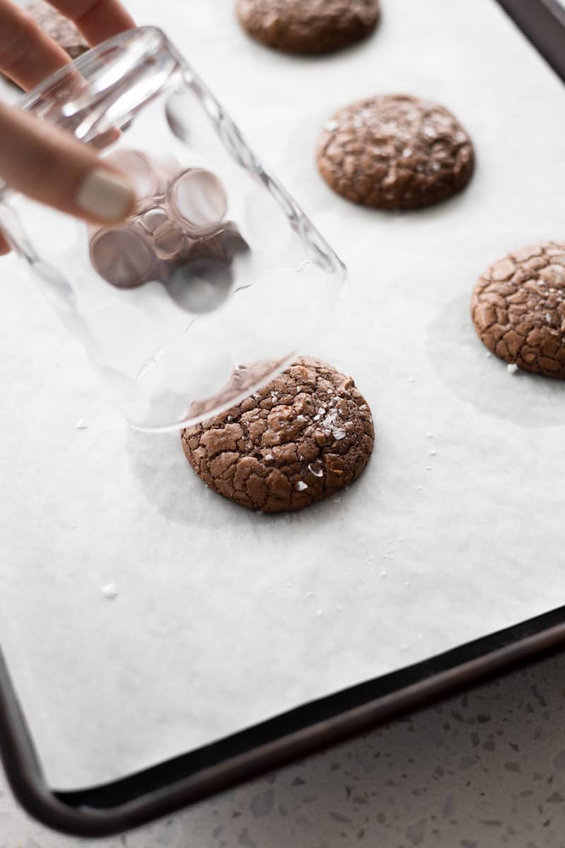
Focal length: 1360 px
Query: Tell me how long the chocolate cookie at (285,440) is, end to end.
Result: 0.072 m or so.
Query: What's the distance from my viewpoint to the chocolate cookie at (285,440)?
Result: About 0.534 m.
